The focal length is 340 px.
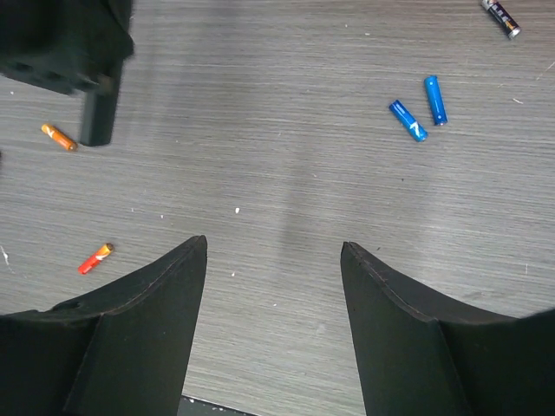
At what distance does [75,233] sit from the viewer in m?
0.362

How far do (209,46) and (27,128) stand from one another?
9.04 inches

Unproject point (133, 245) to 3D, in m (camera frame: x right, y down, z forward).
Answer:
(-0.149, 0.039, 0.349)

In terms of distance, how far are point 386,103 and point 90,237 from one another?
327 millimetres

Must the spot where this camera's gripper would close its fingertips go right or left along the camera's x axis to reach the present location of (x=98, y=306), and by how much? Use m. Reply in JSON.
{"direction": "left", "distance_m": 0.038}

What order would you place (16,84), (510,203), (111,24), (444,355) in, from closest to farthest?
(444,355)
(111,24)
(510,203)
(16,84)

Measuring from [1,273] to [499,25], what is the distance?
56.0 centimetres

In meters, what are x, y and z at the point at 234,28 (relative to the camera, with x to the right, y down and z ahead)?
(-0.044, -0.180, 0.337)

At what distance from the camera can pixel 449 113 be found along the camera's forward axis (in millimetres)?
295

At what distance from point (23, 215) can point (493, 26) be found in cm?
50.7

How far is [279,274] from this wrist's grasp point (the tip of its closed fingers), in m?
0.175

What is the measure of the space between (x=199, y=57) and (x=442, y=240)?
0.955 feet

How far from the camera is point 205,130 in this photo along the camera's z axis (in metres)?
0.339

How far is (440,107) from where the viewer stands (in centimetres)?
28.9

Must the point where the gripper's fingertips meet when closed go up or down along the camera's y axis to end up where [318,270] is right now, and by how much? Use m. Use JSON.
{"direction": "down", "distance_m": 0.040}

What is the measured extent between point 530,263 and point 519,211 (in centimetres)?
4.3

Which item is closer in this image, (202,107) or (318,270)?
(318,270)

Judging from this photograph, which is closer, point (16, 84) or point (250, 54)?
point (250, 54)

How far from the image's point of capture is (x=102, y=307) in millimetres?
75

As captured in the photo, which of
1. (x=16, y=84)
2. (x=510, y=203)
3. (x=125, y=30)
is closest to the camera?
(x=125, y=30)

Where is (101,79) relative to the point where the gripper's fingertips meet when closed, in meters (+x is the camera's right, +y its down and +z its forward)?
(-0.107, -0.098, 0.060)

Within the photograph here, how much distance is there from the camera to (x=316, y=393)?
0.308 m

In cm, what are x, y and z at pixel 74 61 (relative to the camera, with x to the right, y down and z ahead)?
(-11.5, -8.3, 18.9)

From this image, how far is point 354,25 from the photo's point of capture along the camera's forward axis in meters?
0.314

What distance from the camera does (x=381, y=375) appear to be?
0.302 feet

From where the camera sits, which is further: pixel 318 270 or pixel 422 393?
pixel 318 270

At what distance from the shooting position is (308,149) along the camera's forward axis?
1.044 feet
